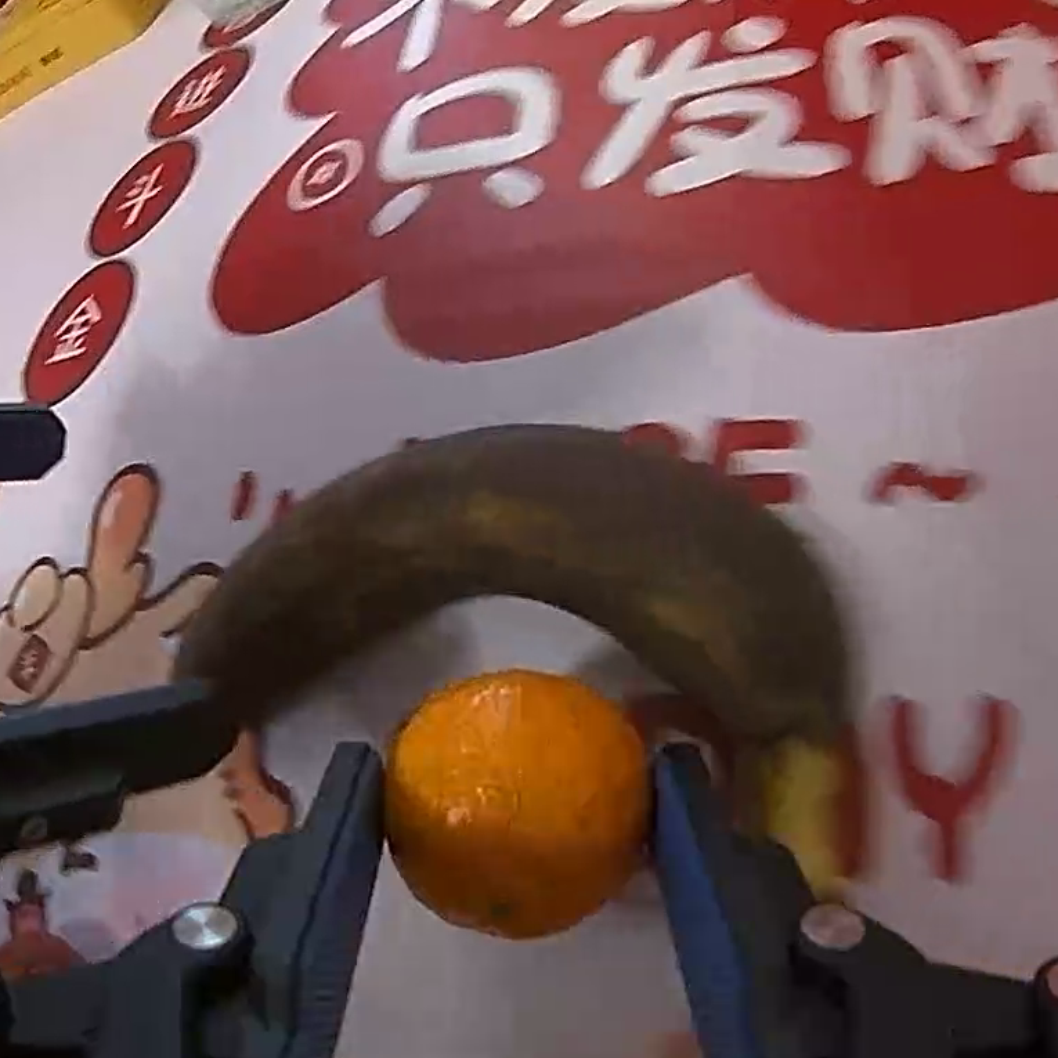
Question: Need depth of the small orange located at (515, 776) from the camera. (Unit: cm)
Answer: I'd say 10 centimeters.

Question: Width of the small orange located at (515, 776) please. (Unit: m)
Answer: Just about 0.04 meters.

